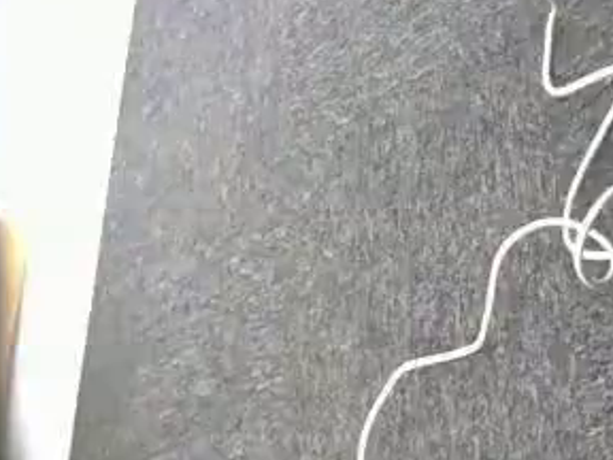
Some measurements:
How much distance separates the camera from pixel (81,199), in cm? 159.7 centimetres from the camera.
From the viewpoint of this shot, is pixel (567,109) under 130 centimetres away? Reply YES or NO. YES.
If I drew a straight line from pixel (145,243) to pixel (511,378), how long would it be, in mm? Roughly 750 millimetres in a straight line.
